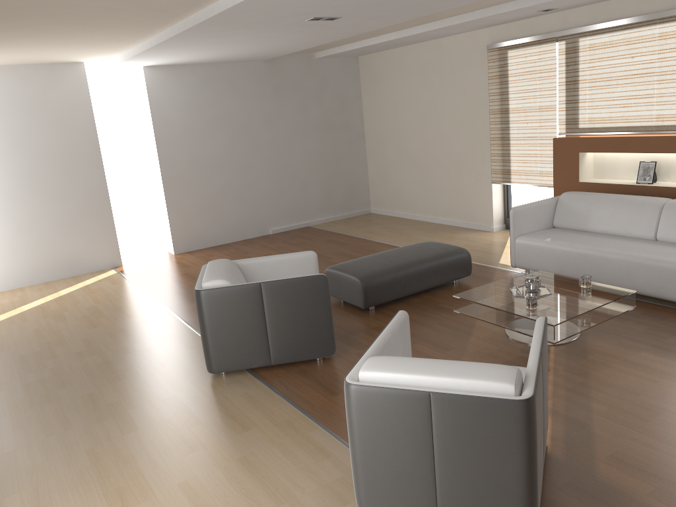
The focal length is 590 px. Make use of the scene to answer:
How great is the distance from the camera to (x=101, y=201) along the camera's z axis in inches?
296

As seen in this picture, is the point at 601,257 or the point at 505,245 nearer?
the point at 601,257

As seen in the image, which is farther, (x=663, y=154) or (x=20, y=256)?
(x=20, y=256)

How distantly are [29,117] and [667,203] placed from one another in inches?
270

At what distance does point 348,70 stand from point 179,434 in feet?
23.3

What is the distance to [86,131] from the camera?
7.28 meters

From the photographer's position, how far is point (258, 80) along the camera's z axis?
8419mm

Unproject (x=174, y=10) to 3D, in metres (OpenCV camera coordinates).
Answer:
(-1.25, -1.87, 4.50)

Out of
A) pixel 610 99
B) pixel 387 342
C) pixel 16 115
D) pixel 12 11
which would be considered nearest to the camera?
pixel 387 342

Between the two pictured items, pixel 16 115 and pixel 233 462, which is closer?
pixel 233 462

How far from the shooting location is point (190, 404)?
3.75m

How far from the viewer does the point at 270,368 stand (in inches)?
164

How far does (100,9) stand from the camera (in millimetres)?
4203

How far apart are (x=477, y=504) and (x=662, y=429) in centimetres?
132

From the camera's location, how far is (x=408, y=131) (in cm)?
864

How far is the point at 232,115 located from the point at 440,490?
689 cm

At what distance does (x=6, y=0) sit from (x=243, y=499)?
332 cm

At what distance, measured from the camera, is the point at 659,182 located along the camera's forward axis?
19.0 ft

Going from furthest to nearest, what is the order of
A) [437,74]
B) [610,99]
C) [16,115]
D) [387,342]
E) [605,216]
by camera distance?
[437,74] → [16,115] → [610,99] → [605,216] → [387,342]

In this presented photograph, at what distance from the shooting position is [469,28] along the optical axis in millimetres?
6939

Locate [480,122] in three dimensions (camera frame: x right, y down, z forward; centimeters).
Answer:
(181, -166, 743)

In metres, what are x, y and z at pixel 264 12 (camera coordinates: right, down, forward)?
(-0.57, -1.86, 4.52)

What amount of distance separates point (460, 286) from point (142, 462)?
3.37m
